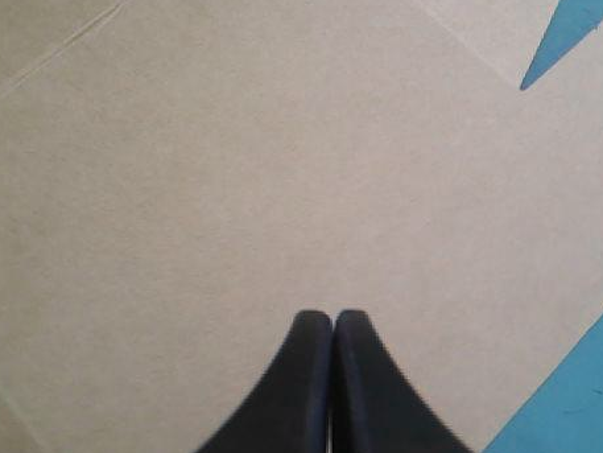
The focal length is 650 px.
depth at the spot at [399, 403]	9 centimeters
depth at the spot at [63, 44]	34 centimeters
depth at the spot at [561, 386]	30 centimeters
